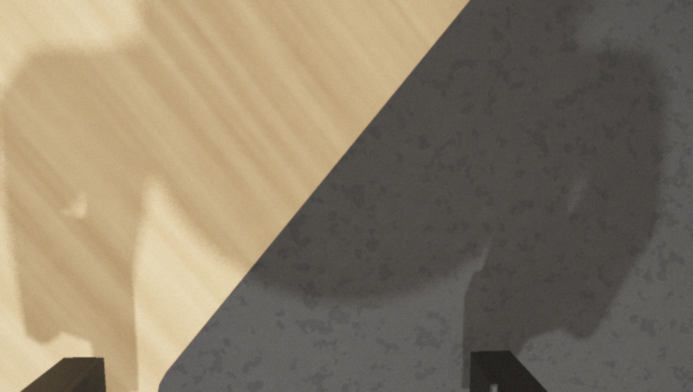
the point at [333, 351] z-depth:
13.7 cm
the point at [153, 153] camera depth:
13.0 cm
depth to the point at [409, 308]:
13.6 cm
